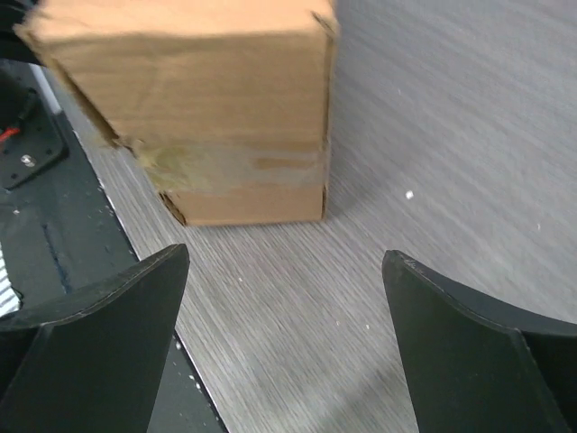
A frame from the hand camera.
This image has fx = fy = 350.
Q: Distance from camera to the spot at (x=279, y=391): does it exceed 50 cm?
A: nope
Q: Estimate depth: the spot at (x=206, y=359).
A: Depth: 23.6 cm.
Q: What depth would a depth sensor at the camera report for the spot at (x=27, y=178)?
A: Roughly 33.9 cm from the viewpoint.
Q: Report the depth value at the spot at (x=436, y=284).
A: That's 10.2 cm.
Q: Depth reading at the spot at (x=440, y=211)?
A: It's 24.1 cm away.
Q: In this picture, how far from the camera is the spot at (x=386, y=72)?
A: It's roughly 30.1 cm from the lens.
